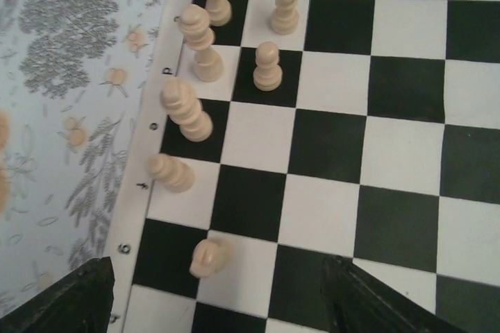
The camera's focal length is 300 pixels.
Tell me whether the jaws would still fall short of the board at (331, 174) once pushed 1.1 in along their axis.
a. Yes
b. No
a. Yes

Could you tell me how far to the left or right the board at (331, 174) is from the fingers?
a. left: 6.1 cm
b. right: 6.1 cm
b. right: 6.1 cm

